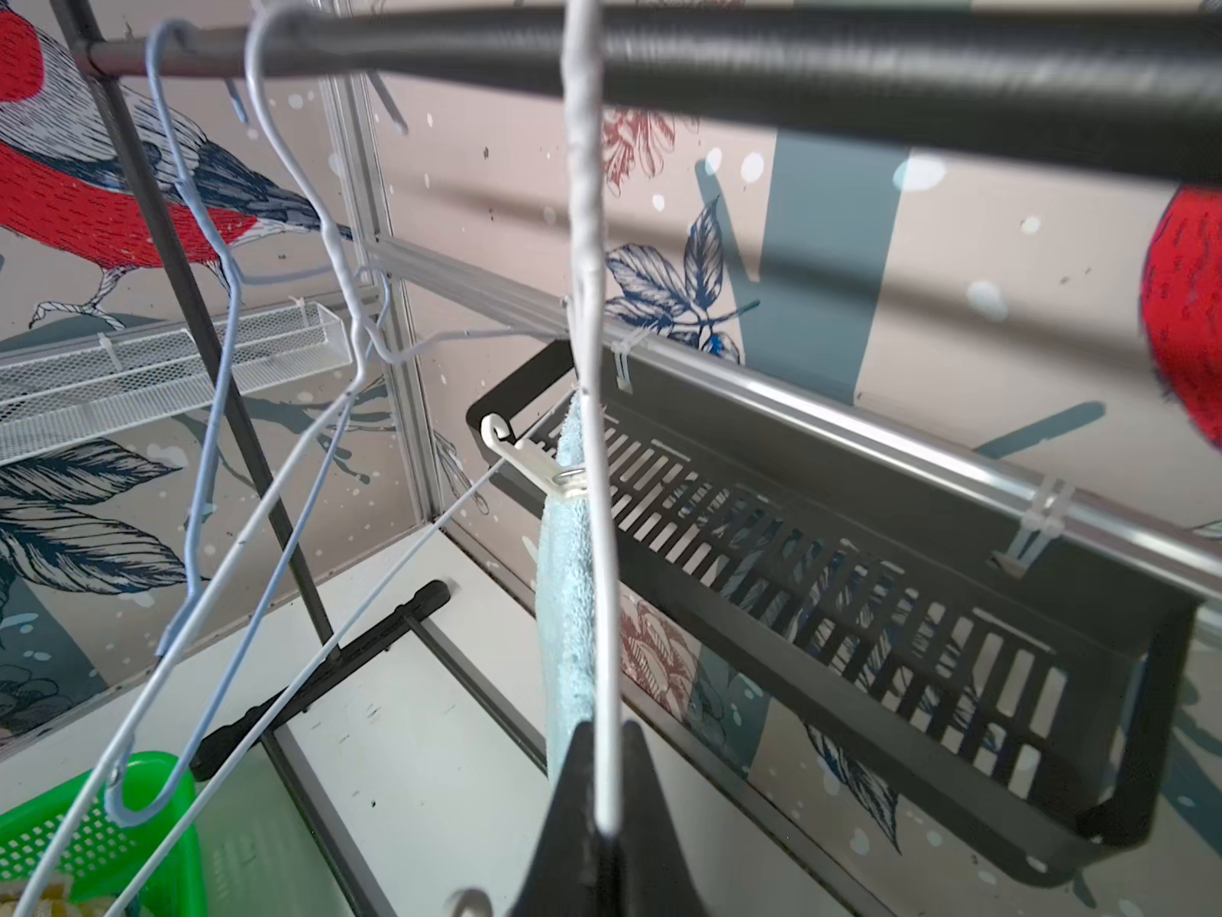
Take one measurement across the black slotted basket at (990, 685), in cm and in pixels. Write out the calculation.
True size ≈ 13.8 cm
Edge pixels: (819, 731), (924, 482)
Size in the image = √((924 - 819)² + (731 - 482)²) = 270 px
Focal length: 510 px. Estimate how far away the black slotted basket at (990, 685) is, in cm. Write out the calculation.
Distance from the camera = focal length × true size / size in the image = 510 × 13.8 / 270 = 26.1 cm
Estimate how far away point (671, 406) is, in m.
0.399
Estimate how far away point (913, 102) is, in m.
0.068
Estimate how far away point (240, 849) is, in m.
0.493
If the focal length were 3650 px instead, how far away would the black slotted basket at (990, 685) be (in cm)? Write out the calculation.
Distance from the camera = focal length × true size / size in the image = 3650 × 13.8 / 270 = 186.6 cm
